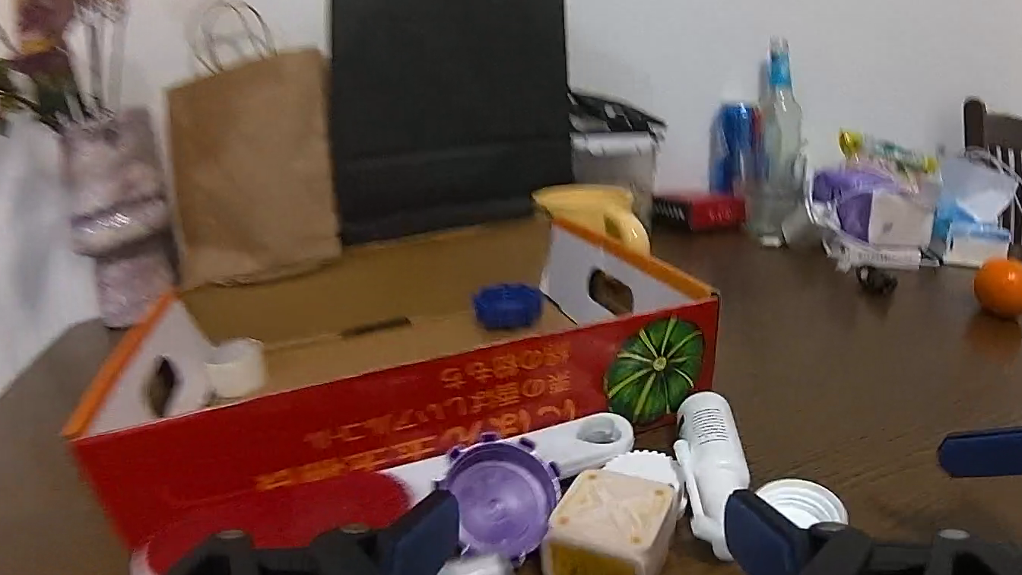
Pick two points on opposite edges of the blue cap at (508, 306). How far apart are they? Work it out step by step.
Physical span: about 5.3 cm
Edge pixels: (474, 306), (542, 306)
Apparent span = 542 - 474 = 68 px
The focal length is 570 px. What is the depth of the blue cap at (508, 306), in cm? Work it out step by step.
Distance from the camera = focal length * physical span / apparent span = 570 * 5.3 / 68 = 44.4 cm
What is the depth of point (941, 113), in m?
0.878
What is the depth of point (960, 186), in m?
0.634
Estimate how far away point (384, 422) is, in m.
0.234
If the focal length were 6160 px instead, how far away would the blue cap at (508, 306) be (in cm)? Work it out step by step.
Distance from the camera = focal length * physical span / apparent span = 6160 * 5.3 / 68 = 480.1 cm
